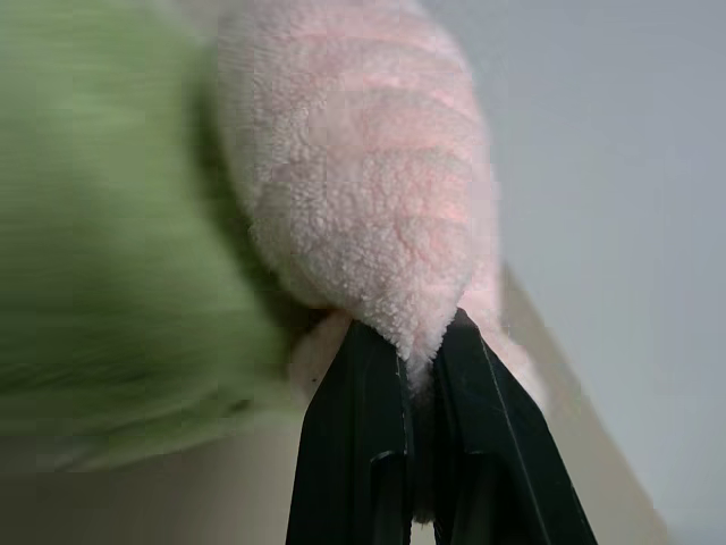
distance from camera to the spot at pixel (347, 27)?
Approx. 0.09 metres

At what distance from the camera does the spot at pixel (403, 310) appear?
Approx. 0.07 metres

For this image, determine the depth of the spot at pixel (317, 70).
Approx. 0.08 metres

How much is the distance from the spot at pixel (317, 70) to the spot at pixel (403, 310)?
Approx. 0.05 metres

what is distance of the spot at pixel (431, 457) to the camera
Approx. 0.07 metres

